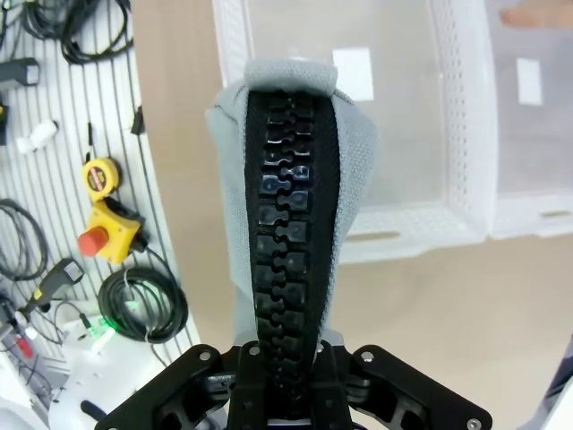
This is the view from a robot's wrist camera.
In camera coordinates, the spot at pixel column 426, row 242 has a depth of 26.1 centimeters.
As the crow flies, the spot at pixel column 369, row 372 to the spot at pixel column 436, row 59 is 29.9 centimeters.
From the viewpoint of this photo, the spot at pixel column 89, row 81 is 42.7 centimeters away.
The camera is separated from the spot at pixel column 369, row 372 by 10.0 centimeters.
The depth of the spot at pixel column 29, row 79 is 39.3 centimeters.
